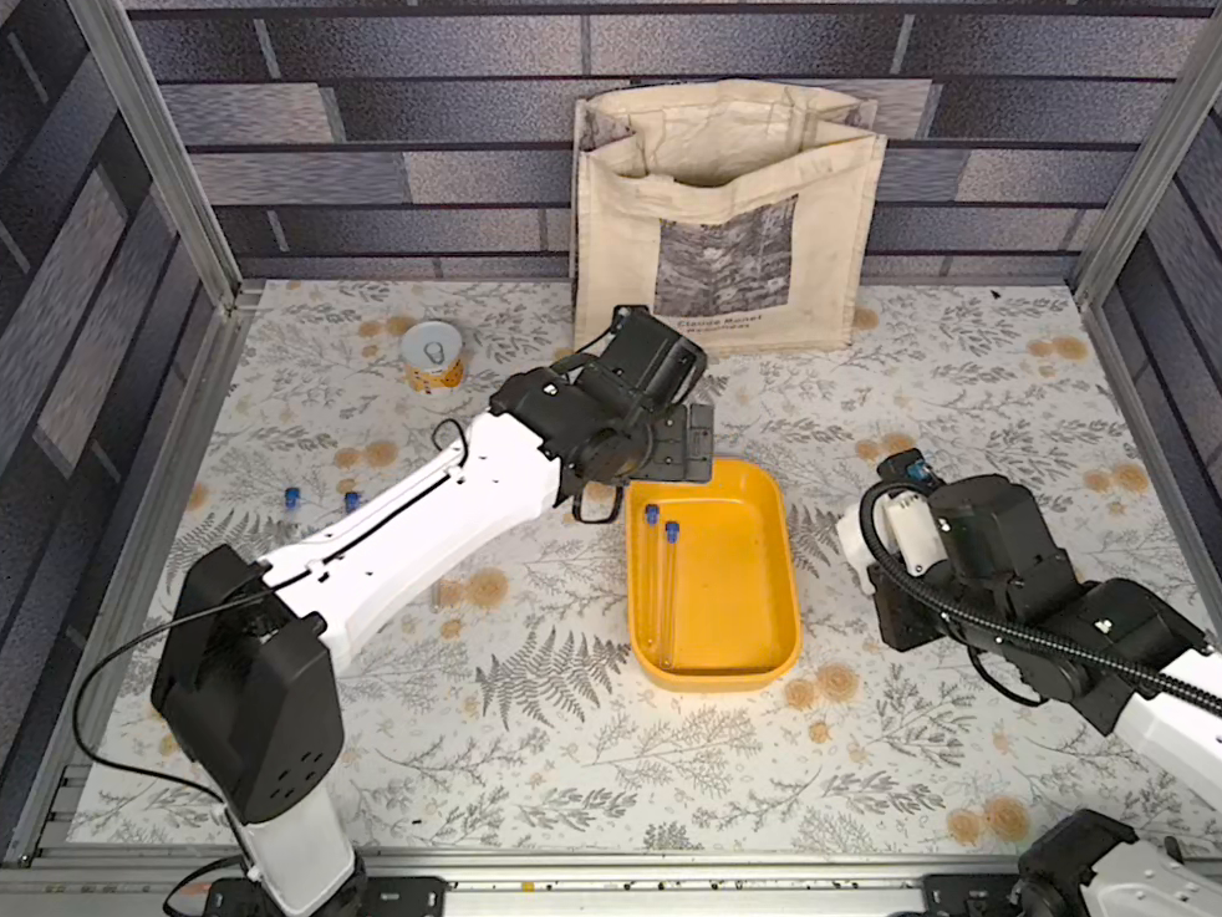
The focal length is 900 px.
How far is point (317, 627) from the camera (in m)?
0.455
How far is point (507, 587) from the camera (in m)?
0.958
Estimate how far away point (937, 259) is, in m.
1.256
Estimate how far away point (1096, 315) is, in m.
1.271
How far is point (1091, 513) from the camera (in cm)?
101.5
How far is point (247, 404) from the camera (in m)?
1.109
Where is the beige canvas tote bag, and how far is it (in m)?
(722, 217), 0.950 m
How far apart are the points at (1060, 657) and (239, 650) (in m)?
0.484
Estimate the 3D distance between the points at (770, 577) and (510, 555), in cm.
28.0
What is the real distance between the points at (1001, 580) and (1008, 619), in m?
0.029
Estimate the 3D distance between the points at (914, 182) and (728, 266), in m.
0.312
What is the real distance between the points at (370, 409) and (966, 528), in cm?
73.4
